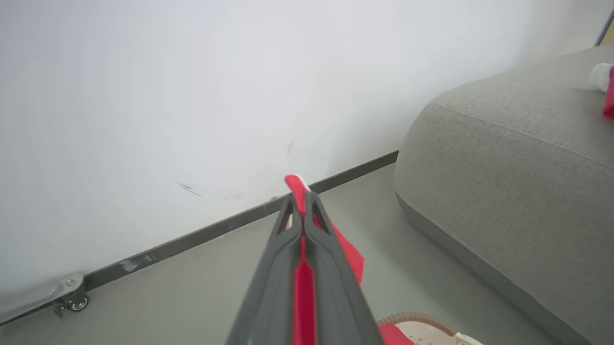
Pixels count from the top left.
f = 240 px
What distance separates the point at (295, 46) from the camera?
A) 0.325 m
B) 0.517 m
B
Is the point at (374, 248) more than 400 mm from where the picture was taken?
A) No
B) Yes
B
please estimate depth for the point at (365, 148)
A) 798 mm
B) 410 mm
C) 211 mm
A
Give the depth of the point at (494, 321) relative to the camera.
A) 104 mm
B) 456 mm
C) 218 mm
B
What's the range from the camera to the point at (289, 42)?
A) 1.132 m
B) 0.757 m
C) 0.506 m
C
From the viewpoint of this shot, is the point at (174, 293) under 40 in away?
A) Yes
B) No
A
